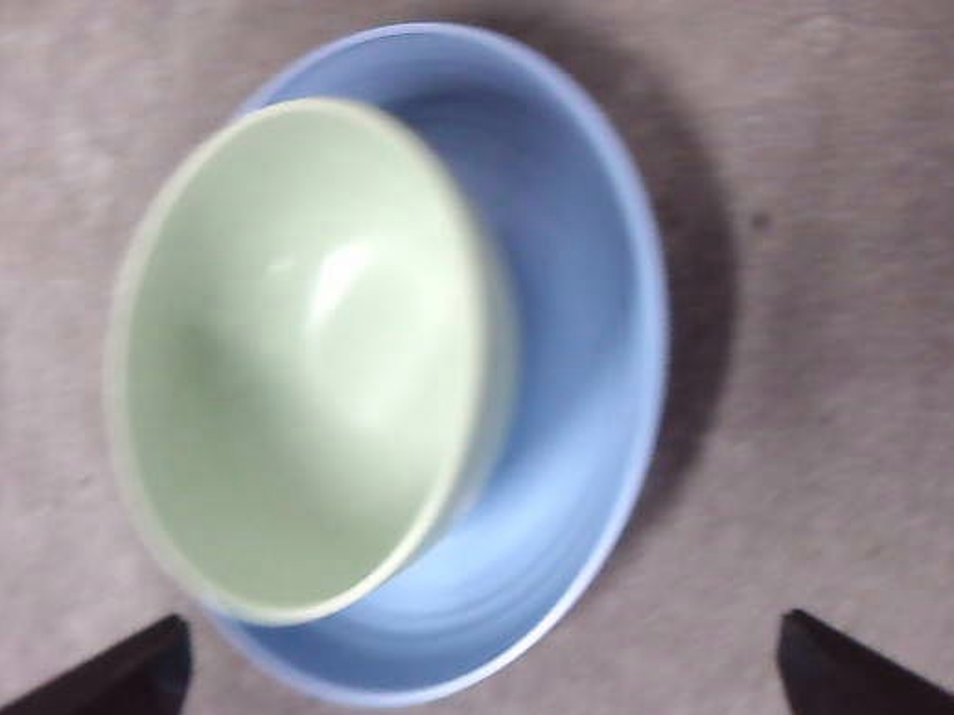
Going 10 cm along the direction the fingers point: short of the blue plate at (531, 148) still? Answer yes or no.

yes

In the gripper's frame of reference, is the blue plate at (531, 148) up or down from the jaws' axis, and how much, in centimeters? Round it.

Go 6 cm up.

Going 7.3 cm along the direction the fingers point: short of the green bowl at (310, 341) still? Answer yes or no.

yes

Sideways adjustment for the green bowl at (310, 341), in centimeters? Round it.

Best guess: 6 cm to the left.

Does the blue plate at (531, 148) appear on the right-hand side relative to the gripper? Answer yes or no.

yes

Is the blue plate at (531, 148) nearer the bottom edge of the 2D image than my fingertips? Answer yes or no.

No.

